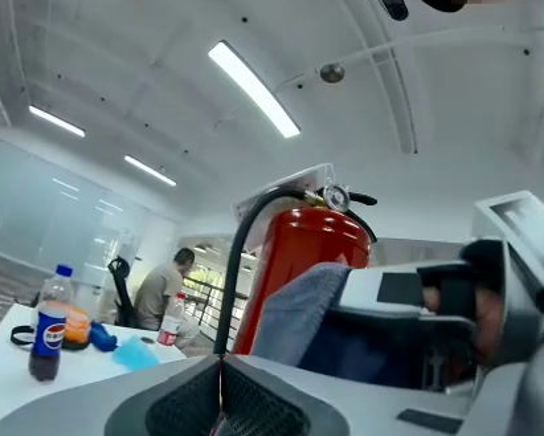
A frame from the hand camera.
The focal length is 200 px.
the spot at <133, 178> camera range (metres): 4.50
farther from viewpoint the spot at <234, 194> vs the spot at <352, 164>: spot at <234, 194>
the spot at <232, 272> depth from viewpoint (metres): 0.20
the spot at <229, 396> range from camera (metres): 0.07
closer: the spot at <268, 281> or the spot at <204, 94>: spot at <268, 281>
